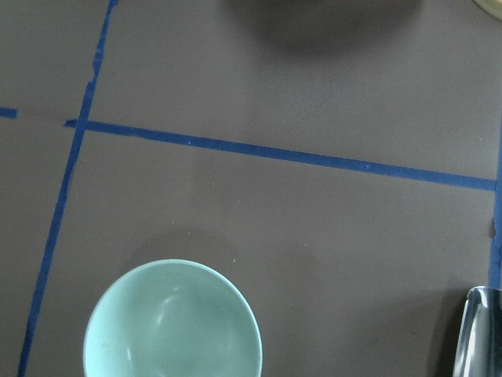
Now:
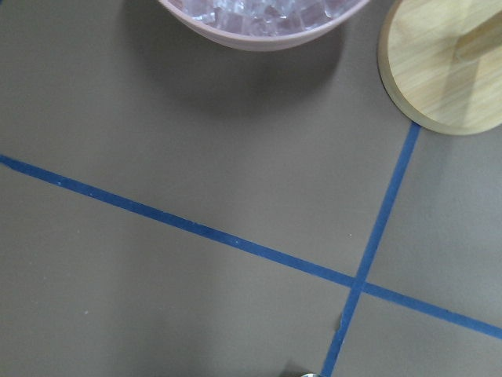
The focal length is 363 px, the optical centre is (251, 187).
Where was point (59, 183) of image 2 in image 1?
[189, 143]
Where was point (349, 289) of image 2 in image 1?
[494, 193]
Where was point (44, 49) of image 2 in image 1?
[158, 32]
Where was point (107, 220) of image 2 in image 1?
[239, 168]
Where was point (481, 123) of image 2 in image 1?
out of view
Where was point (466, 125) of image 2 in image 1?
out of view
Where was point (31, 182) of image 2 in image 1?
[164, 147]
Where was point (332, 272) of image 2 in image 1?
[472, 178]
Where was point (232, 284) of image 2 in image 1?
[373, 208]
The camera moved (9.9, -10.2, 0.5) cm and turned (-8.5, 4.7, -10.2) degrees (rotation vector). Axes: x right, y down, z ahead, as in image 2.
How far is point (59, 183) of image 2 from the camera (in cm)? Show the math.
In image 1: (189, 143)
Lens distortion: small
Without the rotation = (189, 143) rotated by (8.5, -4.7, 10.2) degrees = (170, 72)
Disparity in x = 170 − 59 = 111 px
Pixels from centre = 170 − 251 = -81 px
Depth = (focal length × move right − pixels from centre × move ahead) ÷ disparity = (363 × 9.9 − (-81) × 0.5) ÷ 111 = (3593.7 − (-40.5)) ÷ 111 = 3634.2 ÷ 111 = 32.7 cm
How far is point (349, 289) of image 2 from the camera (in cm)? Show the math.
In image 1: (494, 193)
Lens distortion: small
Without the rotation = (494, 193) rotated by (8.5, -4.7, 10.2) degrees = (453, 179)
Disparity in y = 179 − 289 = -110 px
Pixels from centre = 179 − 187 = -8 px
Depth = (focal length × move down − pixels from centre × move ahead) ÷ disparity = (363 × (-10.2) − (-8) × 0.5) ÷ (-110) = (-3702.6 − (-4)) ÷ (-110) = -3698.6 ÷ (-110) = 33.6 cm
